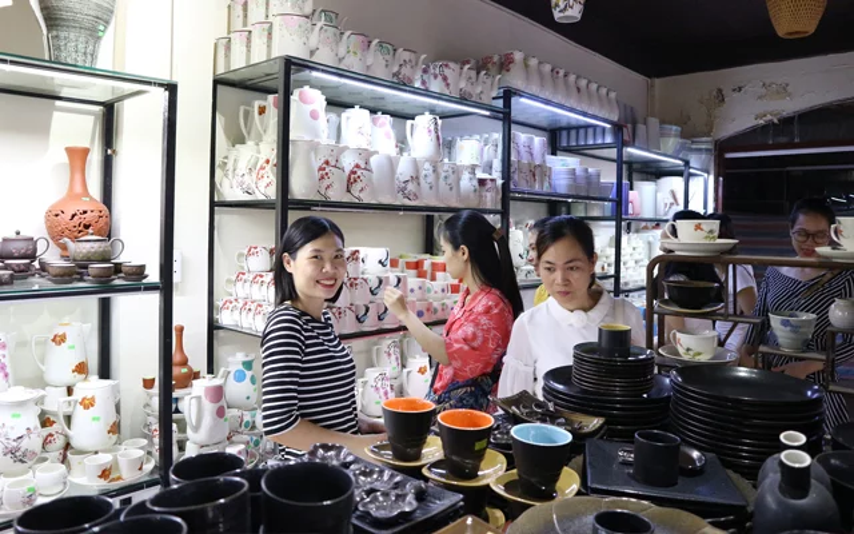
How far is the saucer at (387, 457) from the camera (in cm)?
102.4
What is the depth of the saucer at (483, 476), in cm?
94.9
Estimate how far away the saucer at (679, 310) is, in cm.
147.3
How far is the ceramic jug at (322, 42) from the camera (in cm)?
222.3
